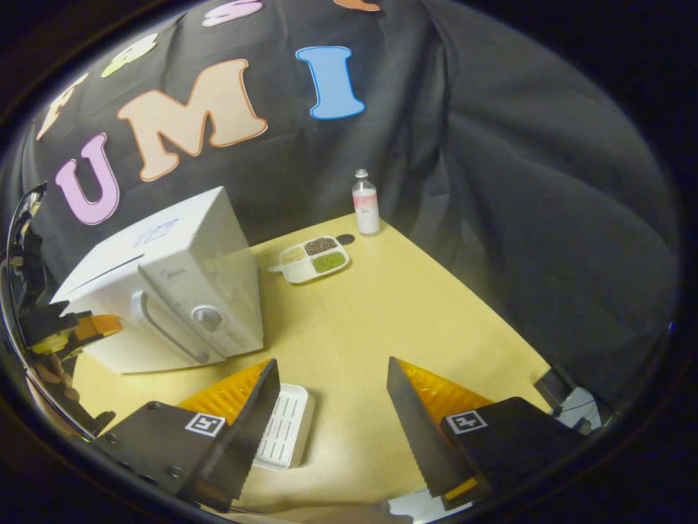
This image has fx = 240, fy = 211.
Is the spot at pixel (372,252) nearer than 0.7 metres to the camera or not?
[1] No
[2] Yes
[2] Yes
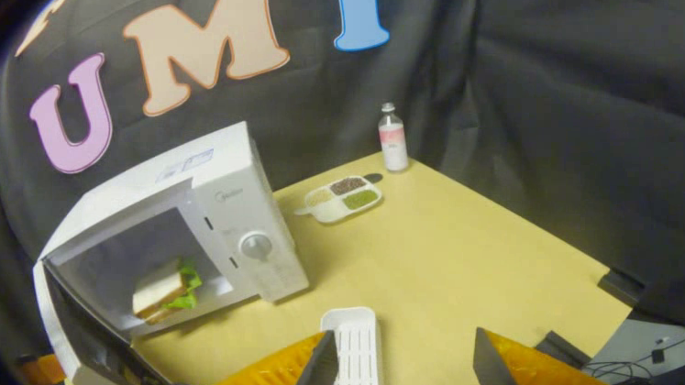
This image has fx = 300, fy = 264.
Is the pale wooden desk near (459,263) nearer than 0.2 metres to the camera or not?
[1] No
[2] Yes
[1] No
